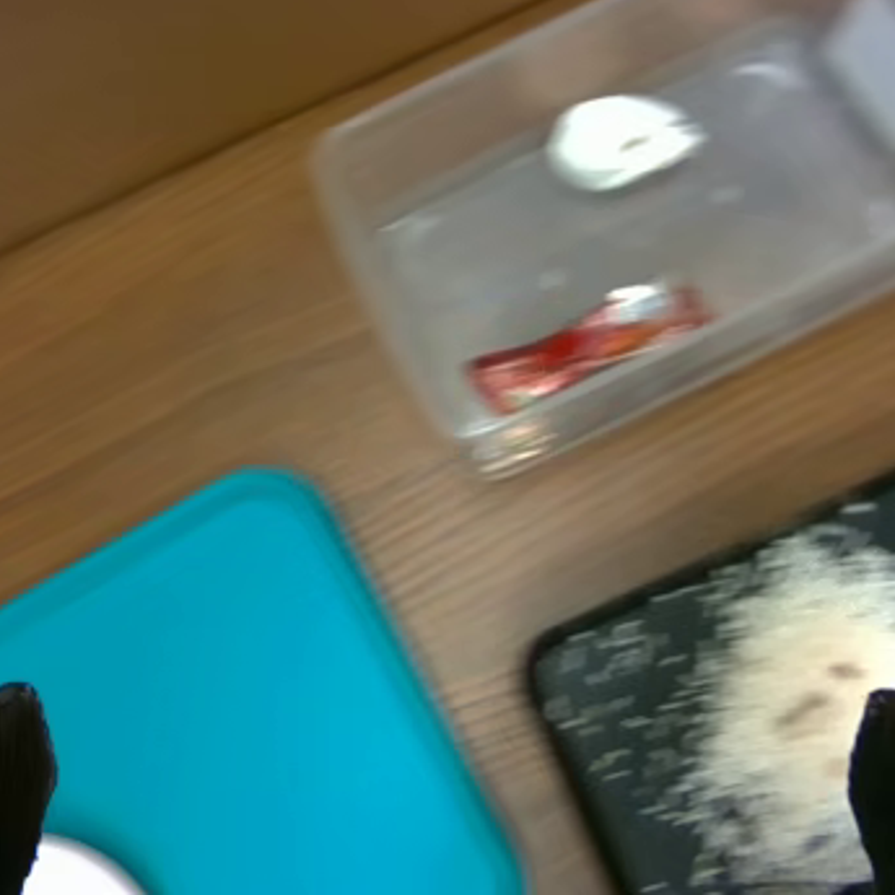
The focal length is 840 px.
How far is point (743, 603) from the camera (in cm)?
45.8
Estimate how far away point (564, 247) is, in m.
0.52
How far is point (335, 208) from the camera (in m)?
0.43
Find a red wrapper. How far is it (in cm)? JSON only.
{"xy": [642, 315], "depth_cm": 48.8}
